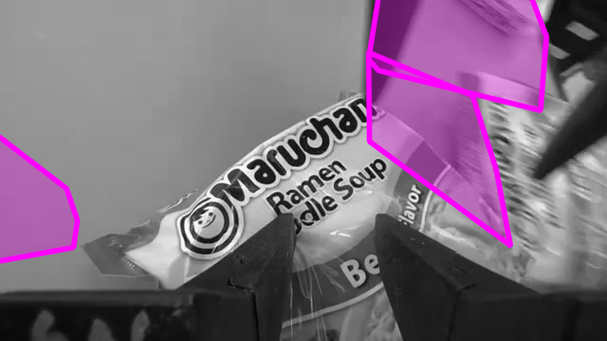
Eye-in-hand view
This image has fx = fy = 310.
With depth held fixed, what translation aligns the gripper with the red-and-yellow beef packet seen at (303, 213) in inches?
0.4in to the left, 0.2in up.

